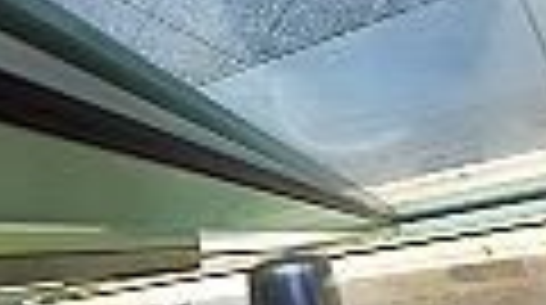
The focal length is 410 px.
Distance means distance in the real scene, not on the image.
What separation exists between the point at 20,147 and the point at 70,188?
36 millimetres

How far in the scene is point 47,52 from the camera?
0.118 metres

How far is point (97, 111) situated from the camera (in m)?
0.138

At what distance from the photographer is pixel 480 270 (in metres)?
0.872

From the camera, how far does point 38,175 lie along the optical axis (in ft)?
0.455

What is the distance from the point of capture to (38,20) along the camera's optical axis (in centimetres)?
11.3

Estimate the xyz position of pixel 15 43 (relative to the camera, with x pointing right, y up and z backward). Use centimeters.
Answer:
(-7.0, 3.0, -10.9)

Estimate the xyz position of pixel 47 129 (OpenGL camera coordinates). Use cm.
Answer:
(-6.9, 0.7, -12.3)

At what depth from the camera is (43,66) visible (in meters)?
0.118

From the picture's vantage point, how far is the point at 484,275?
2.836ft

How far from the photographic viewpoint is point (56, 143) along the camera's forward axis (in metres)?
0.129

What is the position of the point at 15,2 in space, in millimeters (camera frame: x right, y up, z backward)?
(-69, 40, -107)

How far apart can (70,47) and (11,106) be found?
2.5cm

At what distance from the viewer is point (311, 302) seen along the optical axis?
142 mm
